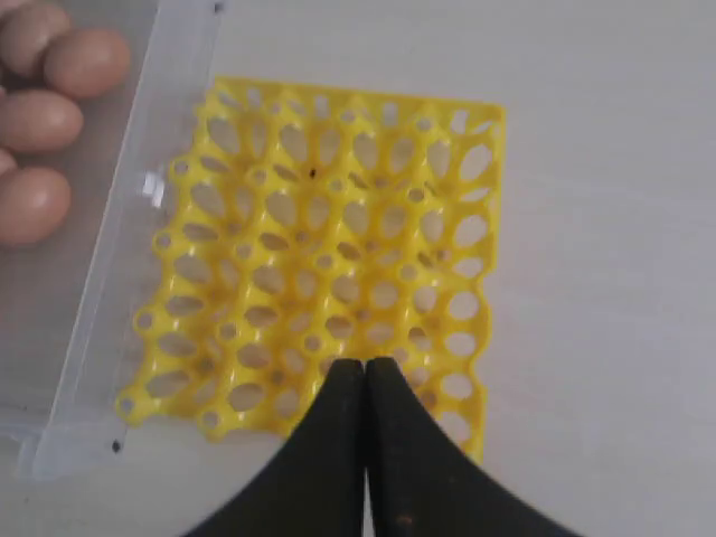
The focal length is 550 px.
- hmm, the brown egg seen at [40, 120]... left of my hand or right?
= left
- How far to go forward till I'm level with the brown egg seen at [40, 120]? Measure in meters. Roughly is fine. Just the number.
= 0.26
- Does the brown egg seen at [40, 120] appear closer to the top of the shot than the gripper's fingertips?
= yes
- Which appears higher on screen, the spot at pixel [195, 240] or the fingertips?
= the spot at pixel [195, 240]
